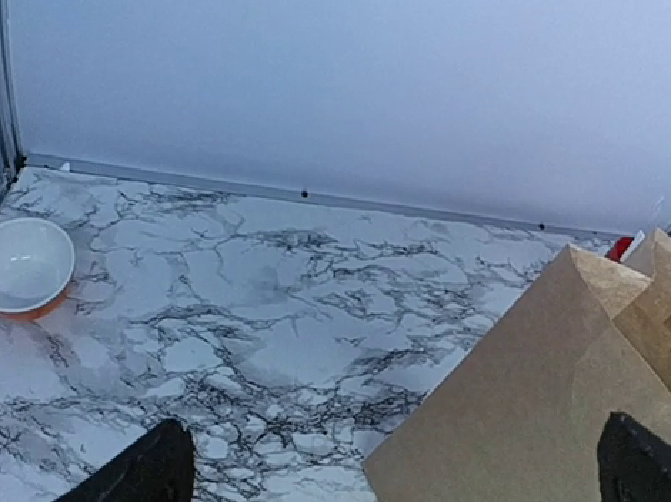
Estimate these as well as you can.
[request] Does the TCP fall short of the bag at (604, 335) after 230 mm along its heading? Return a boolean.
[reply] false
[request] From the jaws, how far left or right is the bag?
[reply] right: 96 mm
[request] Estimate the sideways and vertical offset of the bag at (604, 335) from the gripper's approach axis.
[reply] right: 96 mm, then down: 52 mm
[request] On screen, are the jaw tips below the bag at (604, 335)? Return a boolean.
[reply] true
